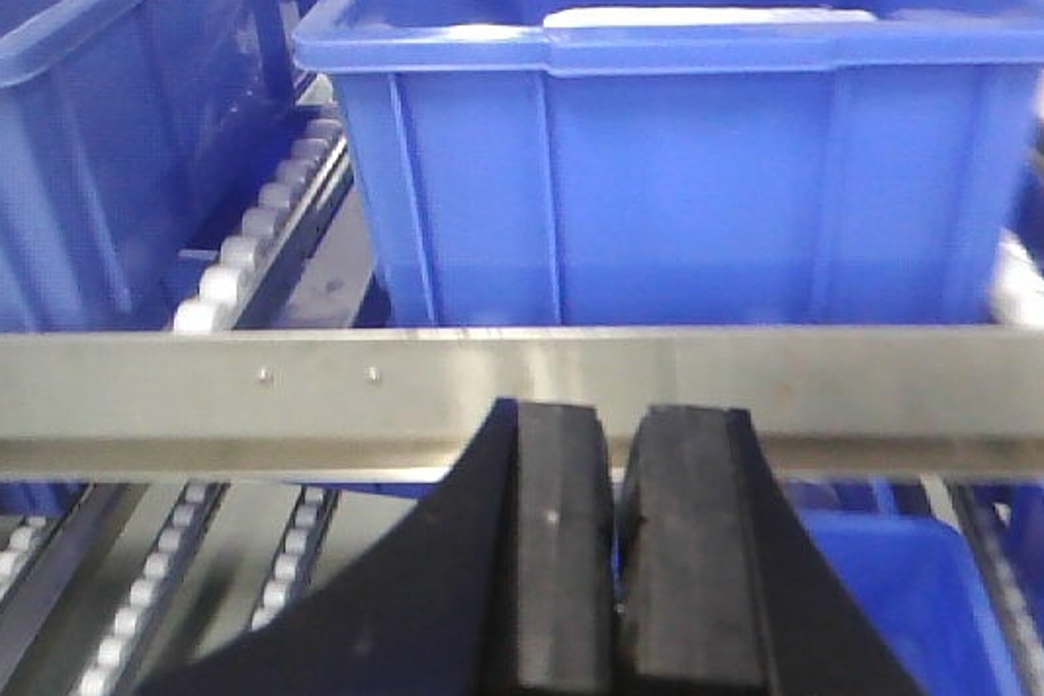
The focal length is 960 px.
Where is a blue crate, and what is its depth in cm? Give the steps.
Pixel: (812, 165)
Opposite edges: (339, 87), (1035, 83)
Span in pixels = sqrt((1035 - 339)^2 + (87 - 83)^2) = 696 px
Actual span: about 32.1 cm
Depth = focal length * actual span / span in pixels = 960 * 32.1 / 696 = 44.3 cm
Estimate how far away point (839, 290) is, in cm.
51.2
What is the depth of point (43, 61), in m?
0.462
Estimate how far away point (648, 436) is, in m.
0.113
